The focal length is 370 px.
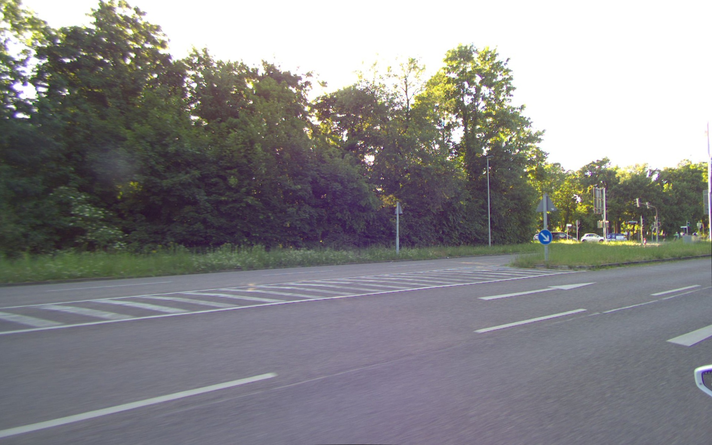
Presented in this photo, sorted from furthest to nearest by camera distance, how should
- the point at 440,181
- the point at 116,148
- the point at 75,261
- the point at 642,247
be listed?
the point at 440,181 > the point at 116,148 > the point at 642,247 > the point at 75,261

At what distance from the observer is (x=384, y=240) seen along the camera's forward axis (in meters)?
28.1

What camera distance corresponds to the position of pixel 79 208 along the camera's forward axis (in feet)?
62.3

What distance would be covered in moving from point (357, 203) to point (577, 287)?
18.9 meters

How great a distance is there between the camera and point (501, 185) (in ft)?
147

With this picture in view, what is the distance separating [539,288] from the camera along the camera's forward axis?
30.0 feet

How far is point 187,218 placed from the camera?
22184 mm

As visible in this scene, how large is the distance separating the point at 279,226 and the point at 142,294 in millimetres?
15511

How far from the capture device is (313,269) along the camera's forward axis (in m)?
15.2

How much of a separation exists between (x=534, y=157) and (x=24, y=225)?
1758 inches

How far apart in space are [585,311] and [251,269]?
12501mm

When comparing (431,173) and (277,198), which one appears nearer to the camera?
(277,198)

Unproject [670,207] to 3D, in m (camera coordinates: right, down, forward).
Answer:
(66.79, -3.54, 78.13)

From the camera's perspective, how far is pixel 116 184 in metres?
21.0

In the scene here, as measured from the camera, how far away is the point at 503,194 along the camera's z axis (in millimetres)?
39014

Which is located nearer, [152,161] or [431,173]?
[152,161]

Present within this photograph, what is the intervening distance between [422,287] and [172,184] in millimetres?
16655

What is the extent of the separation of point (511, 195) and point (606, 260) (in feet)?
84.0

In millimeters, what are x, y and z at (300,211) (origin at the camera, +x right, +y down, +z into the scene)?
(-3718, -838, 23449)

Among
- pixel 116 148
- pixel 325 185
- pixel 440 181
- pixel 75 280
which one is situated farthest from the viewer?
pixel 440 181

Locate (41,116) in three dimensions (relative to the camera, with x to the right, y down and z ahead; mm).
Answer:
(-16217, -5323, 18661)

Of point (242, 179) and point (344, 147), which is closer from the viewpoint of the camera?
point (242, 179)

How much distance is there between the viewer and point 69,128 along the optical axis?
21.6 metres
